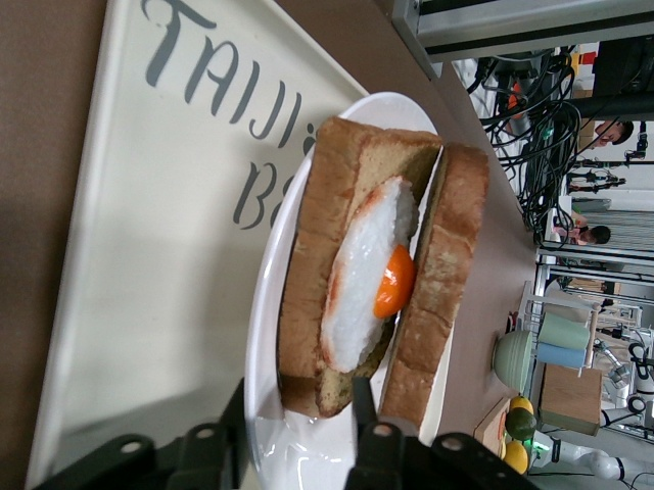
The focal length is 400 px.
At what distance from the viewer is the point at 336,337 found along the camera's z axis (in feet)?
0.515

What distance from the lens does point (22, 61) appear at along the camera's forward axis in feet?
0.310

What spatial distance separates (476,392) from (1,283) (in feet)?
2.211

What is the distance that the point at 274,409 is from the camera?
0.147 meters

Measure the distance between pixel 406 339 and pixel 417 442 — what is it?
5.4 cm

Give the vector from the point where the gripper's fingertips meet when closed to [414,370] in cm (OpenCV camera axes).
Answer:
(4.6, -1.0, 0.6)

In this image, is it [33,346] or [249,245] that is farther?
[249,245]

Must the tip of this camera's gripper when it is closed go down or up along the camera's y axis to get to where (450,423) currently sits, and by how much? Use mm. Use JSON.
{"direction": "down", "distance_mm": 164}

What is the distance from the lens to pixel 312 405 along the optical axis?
0.553 ft

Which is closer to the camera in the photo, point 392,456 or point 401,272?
point 392,456

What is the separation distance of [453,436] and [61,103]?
0.452 ft

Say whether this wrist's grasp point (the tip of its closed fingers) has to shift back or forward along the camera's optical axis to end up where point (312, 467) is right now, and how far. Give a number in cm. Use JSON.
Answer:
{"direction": "forward", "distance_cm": 2.6}

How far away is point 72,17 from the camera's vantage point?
102 mm

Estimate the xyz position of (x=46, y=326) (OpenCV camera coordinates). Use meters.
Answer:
(-0.076, 0.021, 0.105)

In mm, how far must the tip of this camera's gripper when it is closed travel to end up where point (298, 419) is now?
29

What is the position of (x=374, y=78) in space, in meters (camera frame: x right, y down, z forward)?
(0.027, -0.105, 0.242)

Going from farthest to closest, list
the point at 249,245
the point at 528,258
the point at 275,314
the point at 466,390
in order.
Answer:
the point at 528,258, the point at 466,390, the point at 249,245, the point at 275,314

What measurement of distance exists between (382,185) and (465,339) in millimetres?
436

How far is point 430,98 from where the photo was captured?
1.062ft

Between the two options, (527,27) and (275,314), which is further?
(527,27)

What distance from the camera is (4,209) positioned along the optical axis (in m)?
0.094

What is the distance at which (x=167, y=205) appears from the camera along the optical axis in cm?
13.0

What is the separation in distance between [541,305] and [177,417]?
3.520ft

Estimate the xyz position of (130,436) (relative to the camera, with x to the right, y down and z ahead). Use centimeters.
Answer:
(-5.6, 5.2, 11.0)

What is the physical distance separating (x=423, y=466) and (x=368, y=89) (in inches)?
7.98

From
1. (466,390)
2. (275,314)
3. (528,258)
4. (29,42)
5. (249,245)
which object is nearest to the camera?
(29,42)

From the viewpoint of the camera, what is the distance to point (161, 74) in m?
0.122
